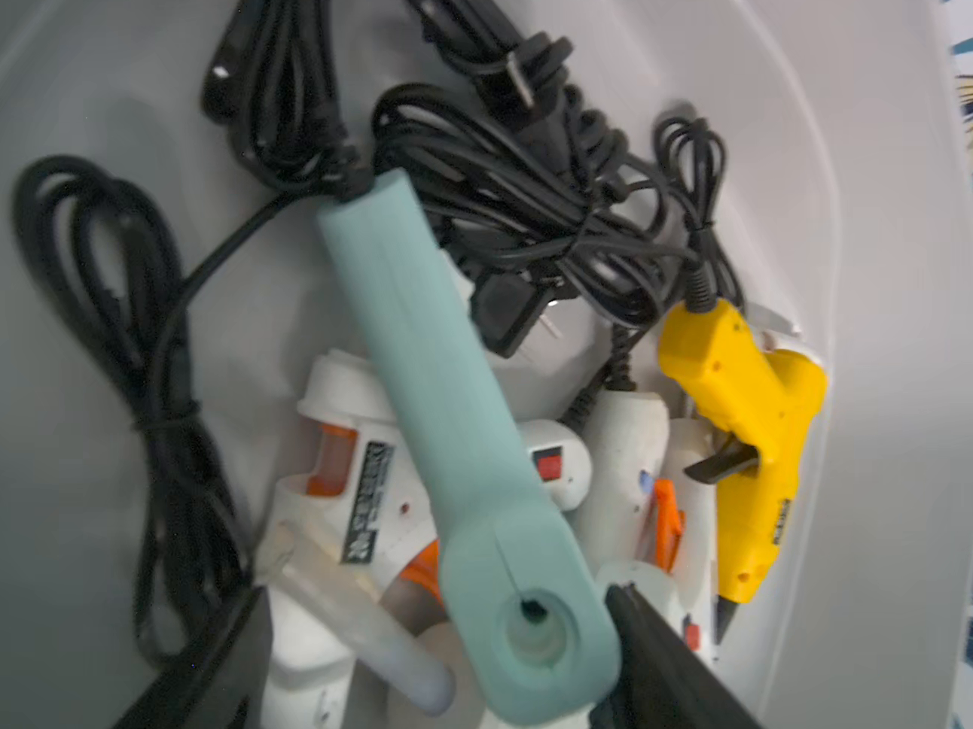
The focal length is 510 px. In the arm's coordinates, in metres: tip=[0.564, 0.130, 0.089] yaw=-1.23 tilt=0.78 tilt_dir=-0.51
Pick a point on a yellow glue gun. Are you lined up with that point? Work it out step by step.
Yellow glue gun: at (746, 412)
Spot straight below the gripper: (434, 614)
Gap right in the image ≈ 0.171 m
Gap up in the image ≈ 0.021 m
Image right, in the arm's axes = (cos(yaw), sin(yaw)) = (cos(-1.23), sin(-1.23)) = (0.334, -0.942)
Image up, in the arm's axes = (-sin(yaw), cos(yaw)) = (0.942, 0.334)
Move = gap right × image right + gap up × image up = 0.171 × (0.334, -0.942) + 0.021 × (0.942, 0.334) = (0.077, -0.154) m
New position = tip + move = (0.564, 0.130) + (0.077, -0.154) = (0.641, -0.024) m
Length of the move = √(0.077² + (-0.154)²) = 0.172 m
Lined up (within 0.02 m)? 0.172 ≥ 0.02, so no
